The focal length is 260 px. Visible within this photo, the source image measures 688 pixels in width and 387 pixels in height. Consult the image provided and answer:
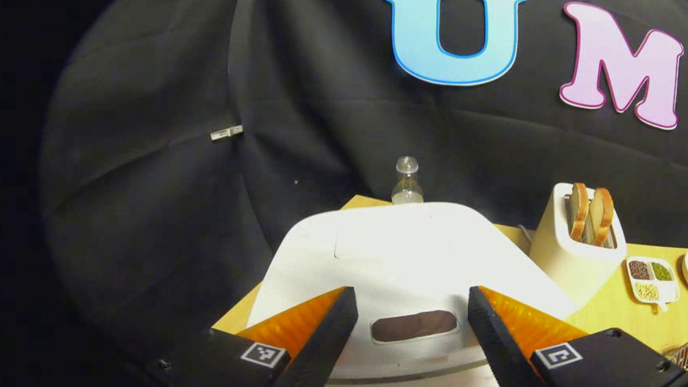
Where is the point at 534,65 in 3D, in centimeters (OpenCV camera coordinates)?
(36.0, -30.3, 34.0)

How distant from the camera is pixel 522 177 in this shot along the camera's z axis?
0.47m

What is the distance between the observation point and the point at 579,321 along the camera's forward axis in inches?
8.92

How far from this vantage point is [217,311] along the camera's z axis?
775 millimetres

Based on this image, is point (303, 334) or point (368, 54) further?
point (368, 54)

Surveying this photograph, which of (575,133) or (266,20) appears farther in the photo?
(266,20)

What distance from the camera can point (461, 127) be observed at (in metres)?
0.49

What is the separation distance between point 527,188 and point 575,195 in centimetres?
23.8

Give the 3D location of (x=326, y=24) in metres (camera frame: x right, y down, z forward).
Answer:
(-0.080, -0.477, 0.513)

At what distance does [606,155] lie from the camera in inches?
12.82

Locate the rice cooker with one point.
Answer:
(401,267)

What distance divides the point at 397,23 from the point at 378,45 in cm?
7.7

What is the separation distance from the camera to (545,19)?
266 mm

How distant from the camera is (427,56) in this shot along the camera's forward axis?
44.7 centimetres

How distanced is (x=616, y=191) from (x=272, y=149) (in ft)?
3.25

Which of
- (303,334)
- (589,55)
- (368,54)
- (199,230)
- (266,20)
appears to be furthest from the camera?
(199,230)

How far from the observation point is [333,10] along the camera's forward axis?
19.10 inches

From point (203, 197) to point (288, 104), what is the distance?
416 mm
